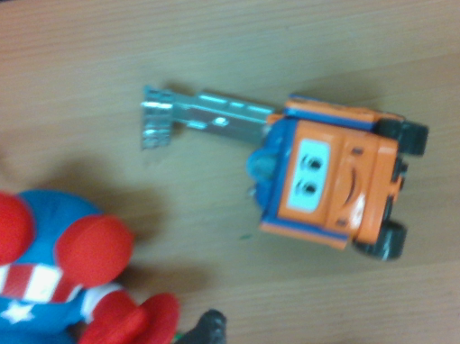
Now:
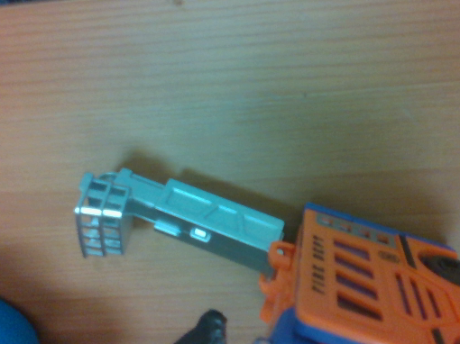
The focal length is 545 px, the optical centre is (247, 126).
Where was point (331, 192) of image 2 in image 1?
[307, 92]
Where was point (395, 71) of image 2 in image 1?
[340, 7]
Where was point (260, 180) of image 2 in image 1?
[259, 89]
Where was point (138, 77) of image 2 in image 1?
[174, 27]
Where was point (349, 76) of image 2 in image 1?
[311, 13]
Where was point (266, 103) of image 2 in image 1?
[260, 36]
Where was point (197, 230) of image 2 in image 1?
[218, 119]
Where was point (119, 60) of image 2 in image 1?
[161, 16]
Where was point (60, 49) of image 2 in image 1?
[122, 12]
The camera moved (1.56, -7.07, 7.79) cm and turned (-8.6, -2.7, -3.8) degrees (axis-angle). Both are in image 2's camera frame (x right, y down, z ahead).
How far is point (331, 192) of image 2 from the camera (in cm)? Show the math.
Same point in image 1: (307, 92)
Lens distortion: small
Corrected for the turn = (307, 92) rotated by (8.6, 2.7, 3.8) degrees = (340, 13)
Shift in y = 13 - 192 = -179 px
Pixels from centre = 13 - 126 = -113 px
Depth = (focal length * move down - pixels from centre * move ahead) / shift = (545 * (-7.07) - (-113) * 7.79) / (-179) = (-3853.15 - (-880.27)) / (-179) = -2972.88 / (-179) = 16.6 cm
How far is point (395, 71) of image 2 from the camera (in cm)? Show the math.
Same point in image 1: (340, 7)
Lens distortion: small
Corrected for the turn = (340, 7) rotated by (8.6, 2.7, 3.8) degrees = (382, -76)
Shift in y = -76 - 71 = -147 px
Pixels from centre = -76 - 126 = -202 px
Depth = (focal length * move down - pixels from centre * move ahead) / shift = (545 * (-7.07) - (-202) * 7.79) / (-147) = (-3853.15 - (-1573.58)) / (-147) = -2279.57 / (-147) = 15.5 cm
